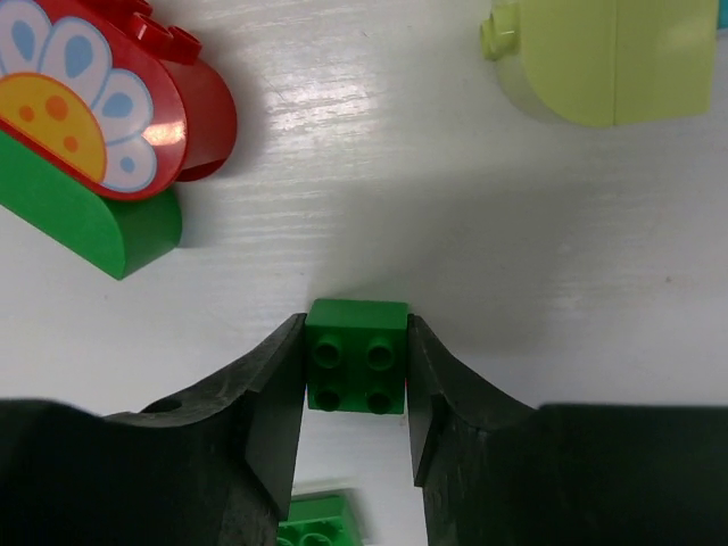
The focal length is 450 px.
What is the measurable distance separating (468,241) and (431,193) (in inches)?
0.75

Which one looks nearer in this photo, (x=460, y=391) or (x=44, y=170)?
(x=460, y=391)

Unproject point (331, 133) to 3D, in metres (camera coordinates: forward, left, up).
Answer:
(0.134, 0.013, 0.041)

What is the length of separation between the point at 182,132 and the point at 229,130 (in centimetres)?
2.5

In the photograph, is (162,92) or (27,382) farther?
(27,382)

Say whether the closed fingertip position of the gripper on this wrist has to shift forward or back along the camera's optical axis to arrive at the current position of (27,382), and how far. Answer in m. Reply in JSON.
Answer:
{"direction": "forward", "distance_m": 0.027}

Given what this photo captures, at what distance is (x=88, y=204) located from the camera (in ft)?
0.38

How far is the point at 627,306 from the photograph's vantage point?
143 mm

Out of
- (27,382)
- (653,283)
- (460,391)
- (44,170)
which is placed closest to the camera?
(460,391)

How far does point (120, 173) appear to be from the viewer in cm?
11.0

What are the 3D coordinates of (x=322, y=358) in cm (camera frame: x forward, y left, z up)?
(13.4, 1.5, -2.7)

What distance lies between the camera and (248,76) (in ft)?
0.43

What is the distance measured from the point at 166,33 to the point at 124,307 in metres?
0.10

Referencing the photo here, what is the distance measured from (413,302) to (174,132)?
86 mm

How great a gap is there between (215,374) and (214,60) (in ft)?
0.30

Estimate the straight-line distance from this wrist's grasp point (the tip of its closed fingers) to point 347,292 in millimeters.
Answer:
12

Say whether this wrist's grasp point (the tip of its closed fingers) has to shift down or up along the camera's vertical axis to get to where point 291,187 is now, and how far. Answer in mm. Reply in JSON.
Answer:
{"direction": "up", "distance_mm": 45}

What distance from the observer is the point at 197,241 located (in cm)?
14.9

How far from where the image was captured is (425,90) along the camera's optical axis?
0.417 ft

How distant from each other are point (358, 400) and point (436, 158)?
77 millimetres

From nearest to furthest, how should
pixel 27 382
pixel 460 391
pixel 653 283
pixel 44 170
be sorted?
pixel 460 391 < pixel 44 170 < pixel 653 283 < pixel 27 382

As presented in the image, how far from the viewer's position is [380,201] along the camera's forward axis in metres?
0.14

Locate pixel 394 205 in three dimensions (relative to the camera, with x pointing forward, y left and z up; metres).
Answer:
(0.139, -0.006, 0.020)

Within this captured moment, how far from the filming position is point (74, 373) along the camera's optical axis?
17.2cm

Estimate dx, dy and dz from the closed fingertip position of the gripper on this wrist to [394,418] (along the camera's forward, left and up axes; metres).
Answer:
(0.016, -0.013, -0.036)

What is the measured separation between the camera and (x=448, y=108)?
0.421 ft

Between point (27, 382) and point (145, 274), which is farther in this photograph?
point (27, 382)
